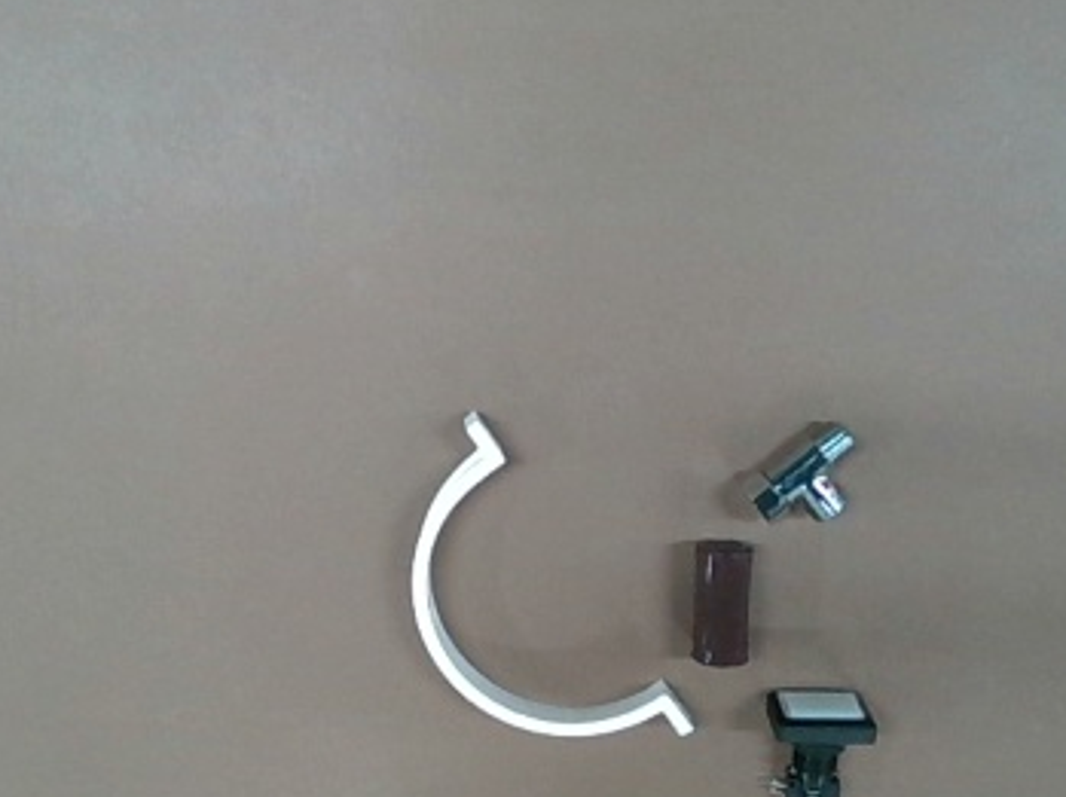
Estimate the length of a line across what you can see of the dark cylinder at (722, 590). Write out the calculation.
Actual size ~ 6.5 cm
Edges: (720, 667), (724, 542)
Size in pixels = sqrt((724 - 720)**2 + (667 - 542)**2) = 125 px
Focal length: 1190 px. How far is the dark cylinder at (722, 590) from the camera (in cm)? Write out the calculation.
Distance from the camera = focal length * actual size / size in pixels = 1190 * 6.5 / 125 = 61.9 cm
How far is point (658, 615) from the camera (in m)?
0.626
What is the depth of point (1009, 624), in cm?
61.9
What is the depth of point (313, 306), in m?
0.602
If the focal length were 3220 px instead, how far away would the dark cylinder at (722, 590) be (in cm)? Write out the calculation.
Distance from the camera = focal length * actual size / size in pixels = 3220 * 6.5 / 125 = 167.4 cm
